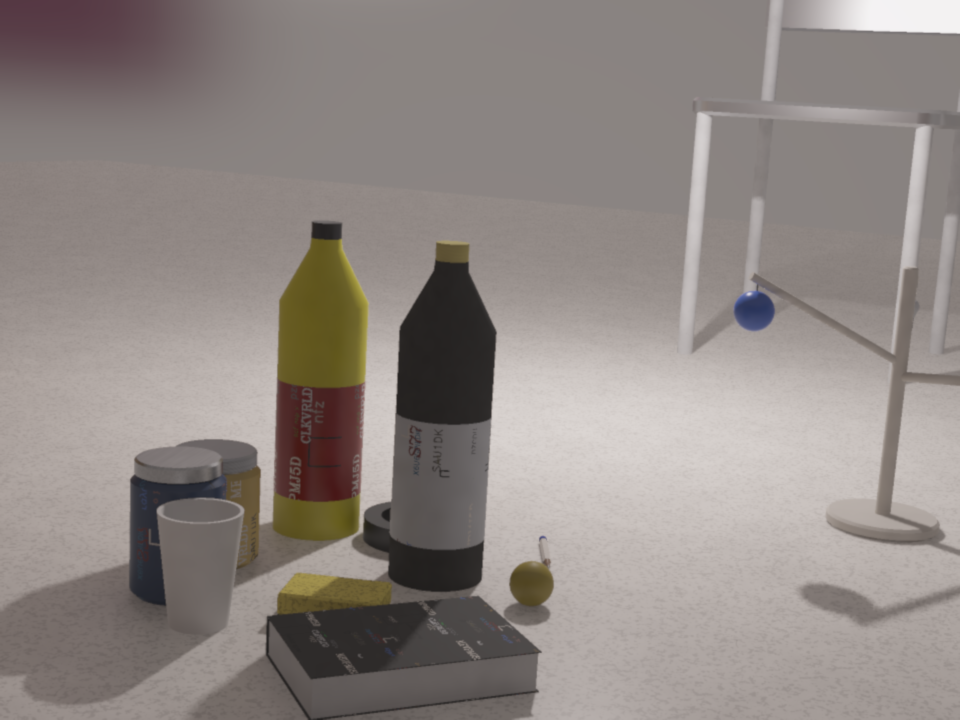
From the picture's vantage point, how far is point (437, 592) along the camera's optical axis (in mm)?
1256

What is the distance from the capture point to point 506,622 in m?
1.105

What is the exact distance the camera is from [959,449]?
192.2 cm

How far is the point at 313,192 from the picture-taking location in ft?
19.279

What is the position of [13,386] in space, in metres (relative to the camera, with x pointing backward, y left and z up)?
(-1.972, 0.659, -0.037)

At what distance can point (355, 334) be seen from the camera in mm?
1357

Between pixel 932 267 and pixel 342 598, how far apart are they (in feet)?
11.546

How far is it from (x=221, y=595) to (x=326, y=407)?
0.274 metres

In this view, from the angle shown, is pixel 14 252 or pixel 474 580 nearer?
pixel 474 580

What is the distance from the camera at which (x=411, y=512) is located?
1.250 m

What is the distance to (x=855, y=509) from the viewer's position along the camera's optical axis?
154.8 centimetres

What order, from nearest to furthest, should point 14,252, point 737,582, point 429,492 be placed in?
point 429,492
point 737,582
point 14,252

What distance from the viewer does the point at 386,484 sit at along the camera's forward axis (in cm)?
159.0

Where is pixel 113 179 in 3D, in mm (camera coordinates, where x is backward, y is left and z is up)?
(-5955, 1564, 770)

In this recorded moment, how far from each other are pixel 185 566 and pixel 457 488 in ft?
0.839

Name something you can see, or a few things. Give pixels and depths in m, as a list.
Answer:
- ball [754, 311]: 1.443 m

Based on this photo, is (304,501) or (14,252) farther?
(14,252)

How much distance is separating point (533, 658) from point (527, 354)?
141.6cm
